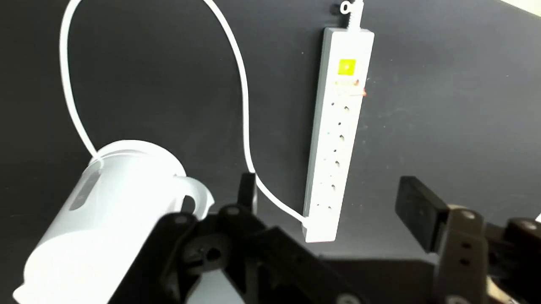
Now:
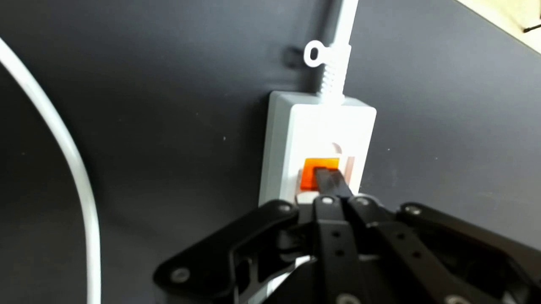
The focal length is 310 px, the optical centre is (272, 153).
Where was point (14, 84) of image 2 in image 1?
[218, 28]
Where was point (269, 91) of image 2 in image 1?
[323, 27]
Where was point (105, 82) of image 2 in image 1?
[252, 26]
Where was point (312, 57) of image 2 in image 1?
[344, 9]
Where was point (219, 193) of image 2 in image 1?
[298, 81]
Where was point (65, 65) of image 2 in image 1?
[237, 19]
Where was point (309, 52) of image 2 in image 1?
[343, 7]
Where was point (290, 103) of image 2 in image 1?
[333, 31]
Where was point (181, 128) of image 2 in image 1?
[282, 47]
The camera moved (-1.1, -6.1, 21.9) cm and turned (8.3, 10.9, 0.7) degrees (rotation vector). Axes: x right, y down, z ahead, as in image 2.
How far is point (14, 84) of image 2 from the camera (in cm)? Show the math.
Same point in image 1: (218, 28)
Lens distortion: small
Corrected for the turn = (218, 28) rotated by (-8.3, -10.9, -0.7) degrees = (157, 74)
Disparity in x = 157 - 14 = 143 px
Pixels from centre = 157 - 272 = -115 px
Depth = (focal length * move right - pixels from centre * move ahead) / disparity = (310 * (-1.1) - (-115) * 21.9) / 143 = (-341 - (-2518.5)) / 143 = 2177.5 / 143 = 15.2 cm
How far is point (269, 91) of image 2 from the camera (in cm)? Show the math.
Same point in image 1: (323, 27)
Lens distortion: small
Corrected for the turn = (323, 27) rotated by (-8.3, -10.9, -0.7) degrees = (261, 78)
Disparity in y = 78 - 91 = -13 px
Pixels from centre = 78 - 153 = -75 px
Depth = (focal length * move down - pixels from centre * move ahead) / disparity = (310 * (-6.1) - (-75) * 21.9) / (-13) = (-1891 - (-1642.5)) / (-13) = -248.5 / (-13) = 19.1 cm
